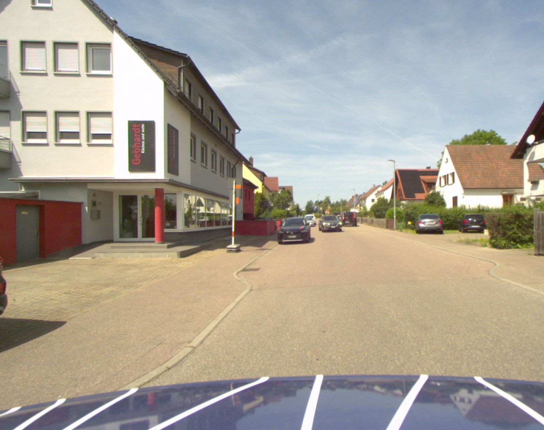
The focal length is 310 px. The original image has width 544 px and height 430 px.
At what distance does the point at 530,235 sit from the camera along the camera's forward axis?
1004 cm

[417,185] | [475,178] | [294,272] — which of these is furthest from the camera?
[417,185]

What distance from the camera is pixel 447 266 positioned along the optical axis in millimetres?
8677

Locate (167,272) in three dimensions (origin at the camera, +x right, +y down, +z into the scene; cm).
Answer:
(-308, 179, 1014)

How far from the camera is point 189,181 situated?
16.1 meters

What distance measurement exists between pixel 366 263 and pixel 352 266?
673 millimetres

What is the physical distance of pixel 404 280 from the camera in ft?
23.7

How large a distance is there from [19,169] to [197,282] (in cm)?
1017

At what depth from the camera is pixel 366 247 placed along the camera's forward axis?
14.8m

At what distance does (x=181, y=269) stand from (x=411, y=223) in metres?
20.7

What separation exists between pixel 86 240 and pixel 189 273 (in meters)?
6.20

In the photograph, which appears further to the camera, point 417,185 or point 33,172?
point 417,185

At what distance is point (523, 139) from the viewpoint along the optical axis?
21186mm

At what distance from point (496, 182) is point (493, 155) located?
169 inches

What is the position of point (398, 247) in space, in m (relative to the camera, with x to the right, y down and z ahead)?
(6.25, 1.60, 14.27)

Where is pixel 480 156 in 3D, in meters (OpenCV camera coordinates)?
(23.18, -6.46, 31.03)

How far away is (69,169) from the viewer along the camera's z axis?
13.8m

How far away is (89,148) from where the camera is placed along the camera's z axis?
1375 cm

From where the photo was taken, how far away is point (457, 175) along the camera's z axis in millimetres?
30118

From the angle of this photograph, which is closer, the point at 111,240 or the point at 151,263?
the point at 151,263

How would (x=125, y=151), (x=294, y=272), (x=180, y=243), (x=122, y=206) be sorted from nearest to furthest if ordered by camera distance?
(x=294, y=272) < (x=125, y=151) < (x=180, y=243) < (x=122, y=206)

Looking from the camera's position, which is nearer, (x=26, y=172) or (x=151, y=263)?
(x=151, y=263)

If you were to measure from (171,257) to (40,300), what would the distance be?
4.69 meters
